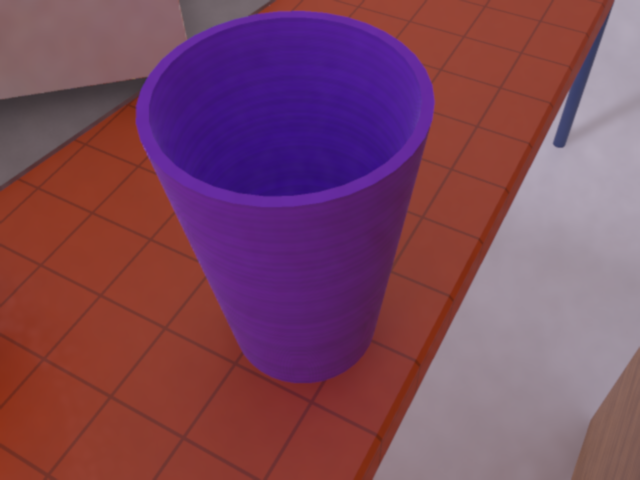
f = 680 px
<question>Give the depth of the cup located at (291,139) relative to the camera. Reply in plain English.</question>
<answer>Roughly 216 millimeters from the viewpoint.</answer>
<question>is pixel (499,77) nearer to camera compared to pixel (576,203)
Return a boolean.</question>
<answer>True</answer>
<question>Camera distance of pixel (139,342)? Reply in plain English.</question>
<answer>The camera is 242 millimeters from pixel (139,342).</answer>
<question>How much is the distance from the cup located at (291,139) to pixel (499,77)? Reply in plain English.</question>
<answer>~154 millimeters</answer>
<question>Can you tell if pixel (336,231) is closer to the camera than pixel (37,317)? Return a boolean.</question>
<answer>True</answer>
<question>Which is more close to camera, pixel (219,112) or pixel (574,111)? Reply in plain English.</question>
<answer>Pixel (219,112) is closest.</answer>
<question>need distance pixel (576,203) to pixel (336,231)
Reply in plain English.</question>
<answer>Looks like 1355 millimeters.</answer>
